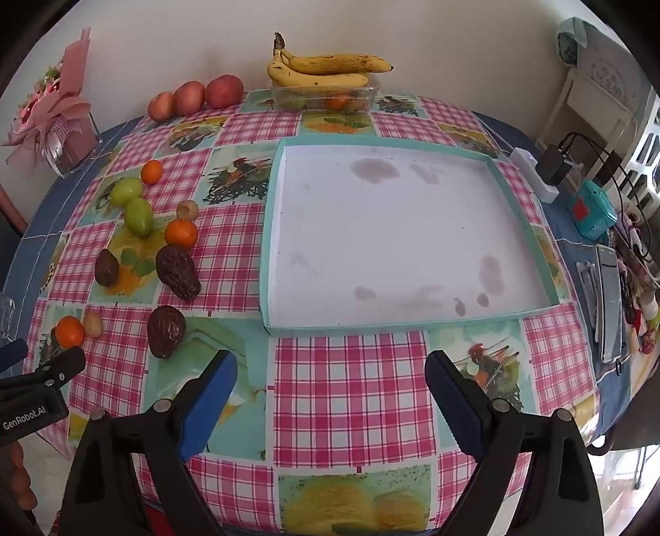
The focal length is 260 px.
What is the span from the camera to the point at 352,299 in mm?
208

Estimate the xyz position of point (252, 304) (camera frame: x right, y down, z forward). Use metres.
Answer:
(-0.065, 0.030, 0.205)

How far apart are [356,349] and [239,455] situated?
124mm

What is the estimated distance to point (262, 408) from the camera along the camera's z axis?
0.161m

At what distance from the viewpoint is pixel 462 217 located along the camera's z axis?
260 mm

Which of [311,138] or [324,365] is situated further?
[311,138]

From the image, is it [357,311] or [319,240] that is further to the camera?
[319,240]

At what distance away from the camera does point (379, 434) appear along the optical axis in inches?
6.02

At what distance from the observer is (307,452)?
14.4 centimetres

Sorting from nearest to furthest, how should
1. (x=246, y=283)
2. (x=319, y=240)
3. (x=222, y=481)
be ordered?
(x=222, y=481) < (x=246, y=283) < (x=319, y=240)

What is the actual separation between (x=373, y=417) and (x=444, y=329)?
0.314ft

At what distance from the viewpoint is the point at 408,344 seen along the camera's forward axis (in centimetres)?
19.2

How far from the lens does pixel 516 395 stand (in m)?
0.164

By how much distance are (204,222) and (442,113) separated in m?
0.485

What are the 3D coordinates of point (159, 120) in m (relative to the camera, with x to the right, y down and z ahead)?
(-0.369, -0.330, 0.391)

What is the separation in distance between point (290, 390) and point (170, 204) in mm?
258

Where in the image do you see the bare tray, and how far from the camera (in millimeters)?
[413, 322], 185 millimeters

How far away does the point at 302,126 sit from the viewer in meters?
0.338
